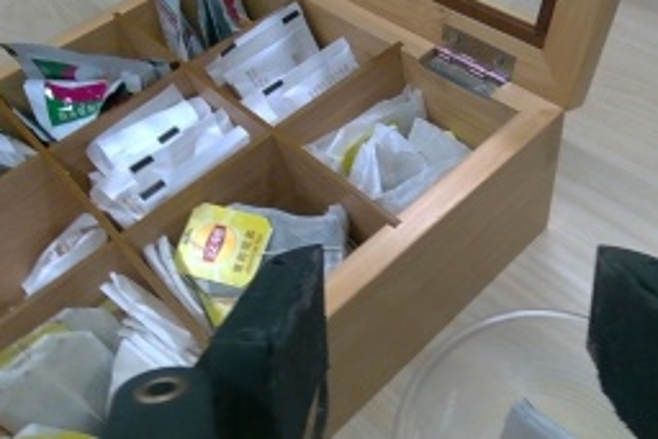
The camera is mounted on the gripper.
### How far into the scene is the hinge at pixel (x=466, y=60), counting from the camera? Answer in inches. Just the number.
9.2

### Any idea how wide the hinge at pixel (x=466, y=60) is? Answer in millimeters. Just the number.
19

